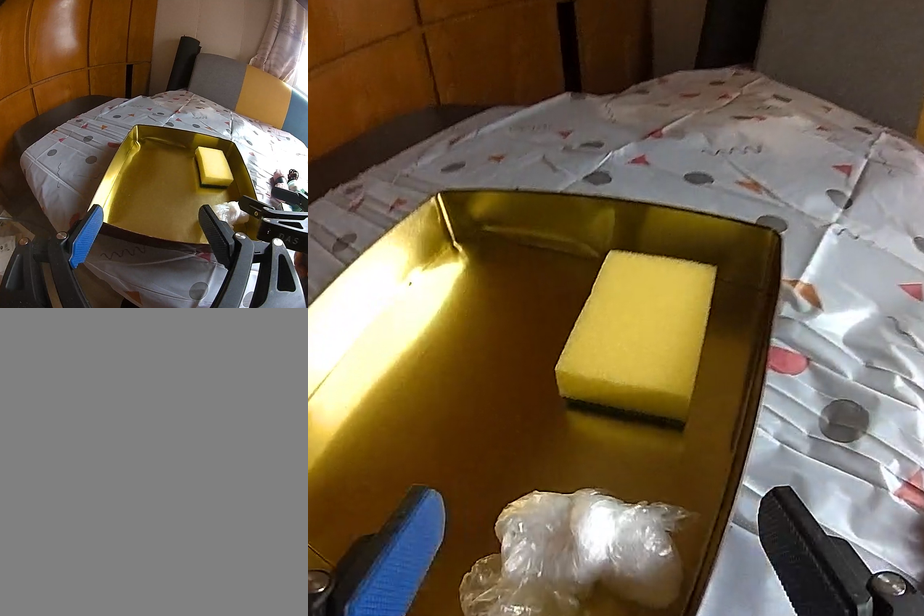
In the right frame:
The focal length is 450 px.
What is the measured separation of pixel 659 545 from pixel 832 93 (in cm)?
91.2

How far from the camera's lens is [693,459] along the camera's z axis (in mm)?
213

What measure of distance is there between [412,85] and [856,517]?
1026 mm

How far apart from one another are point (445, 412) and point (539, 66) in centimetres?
105.7

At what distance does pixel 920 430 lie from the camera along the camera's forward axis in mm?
212

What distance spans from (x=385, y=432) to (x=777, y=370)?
0.238 meters

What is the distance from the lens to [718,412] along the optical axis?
0.761 ft

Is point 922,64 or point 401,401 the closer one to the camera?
point 401,401

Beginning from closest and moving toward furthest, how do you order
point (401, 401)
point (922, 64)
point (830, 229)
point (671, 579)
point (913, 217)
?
point (671, 579)
point (401, 401)
point (830, 229)
point (913, 217)
point (922, 64)

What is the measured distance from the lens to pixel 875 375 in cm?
24.4

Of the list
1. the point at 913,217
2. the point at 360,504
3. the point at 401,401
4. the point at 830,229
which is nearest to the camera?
the point at 360,504

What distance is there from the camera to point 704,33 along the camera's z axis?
0.954m

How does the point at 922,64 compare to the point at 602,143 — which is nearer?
the point at 602,143

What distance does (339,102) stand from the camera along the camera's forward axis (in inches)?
27.38

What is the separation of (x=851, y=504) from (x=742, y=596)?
0.073 meters

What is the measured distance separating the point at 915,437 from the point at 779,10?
0.920 meters

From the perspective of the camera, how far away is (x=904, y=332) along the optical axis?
272mm

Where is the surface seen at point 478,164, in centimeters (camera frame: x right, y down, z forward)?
(-16.3, -17.8, 50.5)

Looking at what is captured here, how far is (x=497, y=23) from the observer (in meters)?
0.884

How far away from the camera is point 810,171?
0.438 meters

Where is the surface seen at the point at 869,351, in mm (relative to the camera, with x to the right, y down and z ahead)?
(167, 24, 259)

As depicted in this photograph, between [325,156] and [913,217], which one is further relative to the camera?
[325,156]

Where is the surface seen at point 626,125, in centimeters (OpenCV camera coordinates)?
(1.5, -24.2, 55.6)
